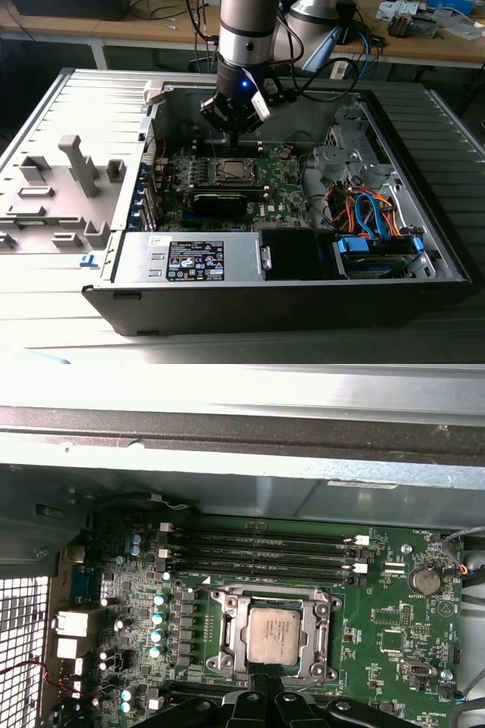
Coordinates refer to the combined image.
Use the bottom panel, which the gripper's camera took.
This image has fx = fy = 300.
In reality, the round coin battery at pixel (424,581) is 2 cm wide.
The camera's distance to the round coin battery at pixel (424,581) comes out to 23 cm.
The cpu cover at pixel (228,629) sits 23 cm from the camera.
